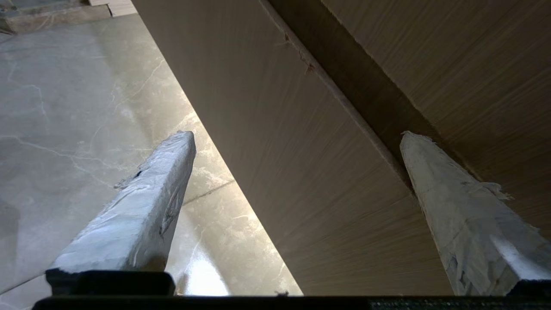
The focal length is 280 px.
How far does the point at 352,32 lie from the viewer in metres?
0.130

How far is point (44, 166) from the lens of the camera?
20.30 inches

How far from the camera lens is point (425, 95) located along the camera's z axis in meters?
0.114

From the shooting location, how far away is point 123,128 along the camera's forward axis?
23.03 inches

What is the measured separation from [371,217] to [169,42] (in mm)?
347

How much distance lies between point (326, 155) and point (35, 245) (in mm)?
531

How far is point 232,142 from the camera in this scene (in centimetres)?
32.5

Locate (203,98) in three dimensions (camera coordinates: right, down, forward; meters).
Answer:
(-0.094, -0.074, 0.350)

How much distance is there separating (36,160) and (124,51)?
31.9 cm

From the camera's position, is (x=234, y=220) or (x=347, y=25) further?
(x=234, y=220)

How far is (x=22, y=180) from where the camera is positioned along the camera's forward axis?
1.629 ft

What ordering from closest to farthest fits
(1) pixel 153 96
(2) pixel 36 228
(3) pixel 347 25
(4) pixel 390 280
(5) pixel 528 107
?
(5) pixel 528 107, (3) pixel 347 25, (4) pixel 390 280, (2) pixel 36 228, (1) pixel 153 96

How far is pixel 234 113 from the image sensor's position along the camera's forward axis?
286 mm

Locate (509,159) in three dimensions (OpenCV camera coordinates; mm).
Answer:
(83, 1, 99)

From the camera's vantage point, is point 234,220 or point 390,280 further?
point 234,220

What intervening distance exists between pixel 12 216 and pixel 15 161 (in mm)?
107

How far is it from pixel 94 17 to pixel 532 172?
88.6cm

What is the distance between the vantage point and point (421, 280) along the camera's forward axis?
0.154 m

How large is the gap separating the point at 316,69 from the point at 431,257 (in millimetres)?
119

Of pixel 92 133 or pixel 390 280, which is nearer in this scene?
pixel 390 280

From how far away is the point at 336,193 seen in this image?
193mm

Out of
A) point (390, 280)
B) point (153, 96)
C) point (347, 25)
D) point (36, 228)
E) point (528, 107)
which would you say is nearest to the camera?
point (528, 107)

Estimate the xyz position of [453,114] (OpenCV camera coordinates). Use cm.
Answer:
(6.9, -1.7, 10.9)
